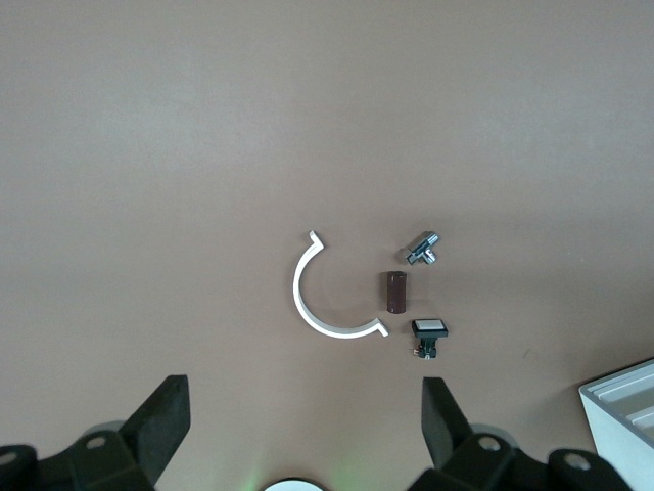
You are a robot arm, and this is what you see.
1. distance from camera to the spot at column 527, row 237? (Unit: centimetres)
61.8
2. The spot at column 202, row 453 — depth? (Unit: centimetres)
68.2
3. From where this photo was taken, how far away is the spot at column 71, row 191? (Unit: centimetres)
58.4
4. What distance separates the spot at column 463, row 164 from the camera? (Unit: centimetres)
59.2
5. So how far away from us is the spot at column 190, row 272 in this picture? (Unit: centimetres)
61.5
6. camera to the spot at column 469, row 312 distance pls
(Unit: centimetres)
64.1
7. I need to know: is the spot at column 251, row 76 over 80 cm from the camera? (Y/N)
N
